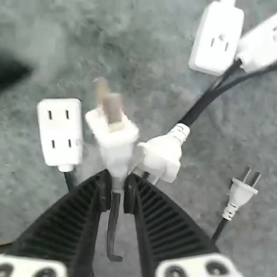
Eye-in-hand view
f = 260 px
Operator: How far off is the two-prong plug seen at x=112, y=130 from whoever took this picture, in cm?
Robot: About 10.4 cm.
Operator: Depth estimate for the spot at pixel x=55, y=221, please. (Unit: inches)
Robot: About 3.6 in.
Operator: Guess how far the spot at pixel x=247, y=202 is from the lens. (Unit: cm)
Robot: About 25.3 cm.
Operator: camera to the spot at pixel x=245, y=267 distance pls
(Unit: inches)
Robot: About 10.4 in.
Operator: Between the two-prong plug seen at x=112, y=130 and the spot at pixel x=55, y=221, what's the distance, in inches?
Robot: About 1.6 in.
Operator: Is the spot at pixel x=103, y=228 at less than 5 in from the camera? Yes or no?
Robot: No.
